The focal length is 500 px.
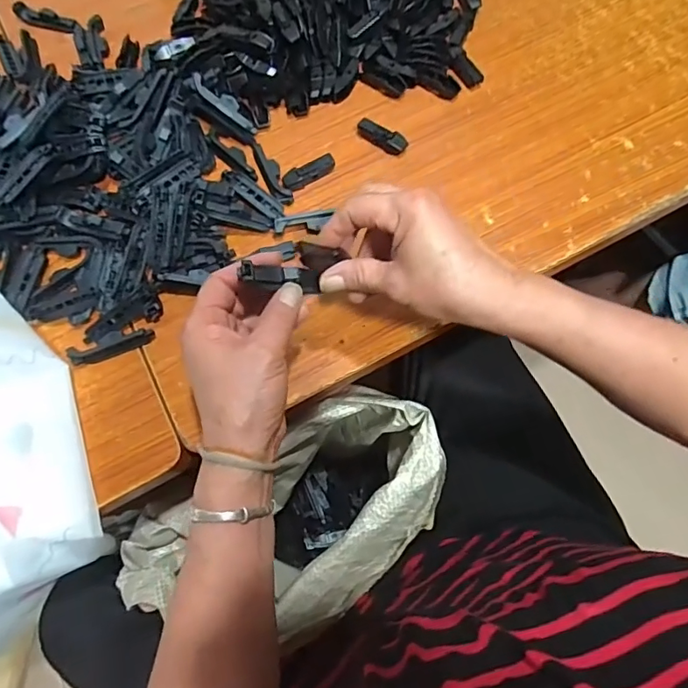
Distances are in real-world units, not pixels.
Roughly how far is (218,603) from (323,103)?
461 mm

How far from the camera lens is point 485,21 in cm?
53.2

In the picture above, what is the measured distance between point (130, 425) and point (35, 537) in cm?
10.5

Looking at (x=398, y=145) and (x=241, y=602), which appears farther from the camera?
(x=398, y=145)

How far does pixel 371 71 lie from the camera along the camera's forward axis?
0.509m

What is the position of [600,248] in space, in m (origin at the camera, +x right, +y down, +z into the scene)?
(0.232, -0.087, 0.449)

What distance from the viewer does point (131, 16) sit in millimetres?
567

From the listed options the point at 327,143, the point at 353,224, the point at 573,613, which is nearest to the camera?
the point at 573,613

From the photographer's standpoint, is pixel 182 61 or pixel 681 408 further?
pixel 182 61

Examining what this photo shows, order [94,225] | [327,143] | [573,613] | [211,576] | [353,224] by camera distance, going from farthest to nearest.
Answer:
[327,143], [94,225], [353,224], [211,576], [573,613]

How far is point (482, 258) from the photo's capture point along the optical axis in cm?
30.2

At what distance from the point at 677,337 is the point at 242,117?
42.3 cm

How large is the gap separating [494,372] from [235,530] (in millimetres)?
329

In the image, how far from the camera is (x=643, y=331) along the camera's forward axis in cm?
30.0

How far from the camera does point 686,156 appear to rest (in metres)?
0.465

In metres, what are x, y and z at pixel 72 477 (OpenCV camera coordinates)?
(-0.222, 0.109, 0.406)

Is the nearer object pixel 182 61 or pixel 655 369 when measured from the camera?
pixel 655 369

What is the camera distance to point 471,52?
0.525 meters

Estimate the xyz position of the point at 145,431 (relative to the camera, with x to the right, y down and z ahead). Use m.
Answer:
(-0.167, 0.074, 0.418)

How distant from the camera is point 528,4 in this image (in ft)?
1.758

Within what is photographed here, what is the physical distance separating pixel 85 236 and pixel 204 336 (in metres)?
0.219

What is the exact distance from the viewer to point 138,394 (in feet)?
1.406

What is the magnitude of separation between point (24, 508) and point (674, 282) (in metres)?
0.785
